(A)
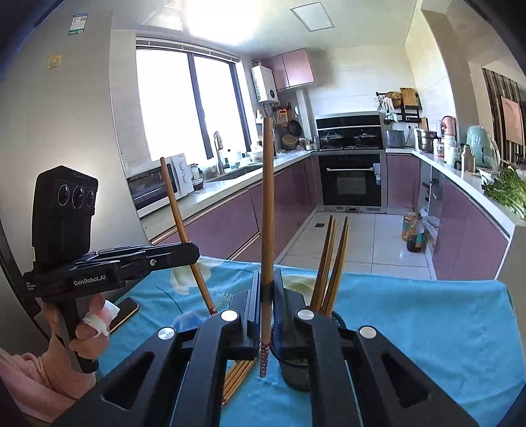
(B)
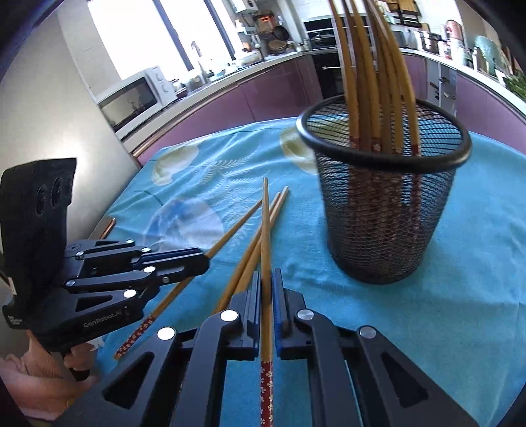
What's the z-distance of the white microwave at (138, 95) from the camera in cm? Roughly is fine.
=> 63 cm.
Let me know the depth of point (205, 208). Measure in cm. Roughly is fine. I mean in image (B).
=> 23 cm.
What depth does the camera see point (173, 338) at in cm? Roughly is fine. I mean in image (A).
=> 6 cm.
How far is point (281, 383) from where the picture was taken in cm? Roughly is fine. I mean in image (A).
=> 22 cm.
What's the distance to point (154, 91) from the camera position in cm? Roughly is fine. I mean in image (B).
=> 68 cm.
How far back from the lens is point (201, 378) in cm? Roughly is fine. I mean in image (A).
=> 5 cm.
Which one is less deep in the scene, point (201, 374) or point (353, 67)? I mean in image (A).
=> Point (201, 374).
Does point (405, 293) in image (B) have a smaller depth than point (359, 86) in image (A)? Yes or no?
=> Yes.
